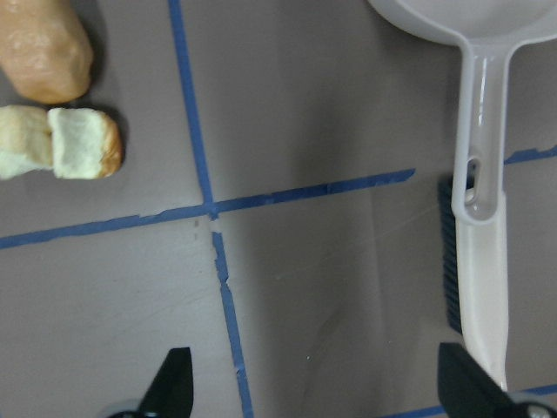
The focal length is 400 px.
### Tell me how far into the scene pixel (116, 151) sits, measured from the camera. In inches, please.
13.1 inches

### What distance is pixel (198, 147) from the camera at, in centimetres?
35.1 centimetres

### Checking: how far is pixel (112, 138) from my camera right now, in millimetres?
325 millimetres

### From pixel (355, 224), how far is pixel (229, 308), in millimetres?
141 millimetres

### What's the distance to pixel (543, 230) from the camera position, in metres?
0.377 metres

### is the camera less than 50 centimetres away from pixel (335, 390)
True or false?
true

